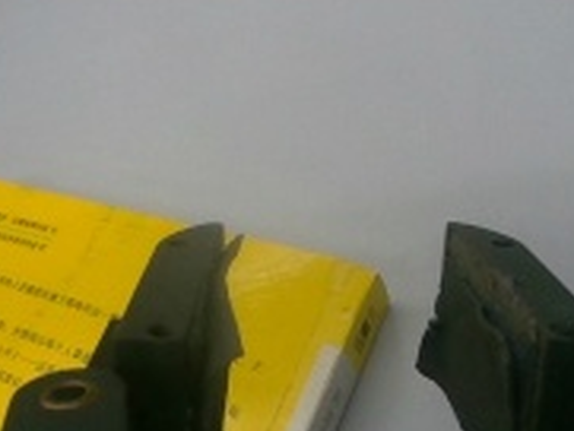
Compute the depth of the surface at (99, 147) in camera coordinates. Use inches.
9.2 inches
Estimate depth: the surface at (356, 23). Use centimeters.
23.0 centimeters
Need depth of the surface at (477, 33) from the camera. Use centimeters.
20.9 centimeters
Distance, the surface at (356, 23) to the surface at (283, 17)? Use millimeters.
29 millimeters
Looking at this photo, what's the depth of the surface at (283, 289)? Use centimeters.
15.5 centimeters
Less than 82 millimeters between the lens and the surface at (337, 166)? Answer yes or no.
no
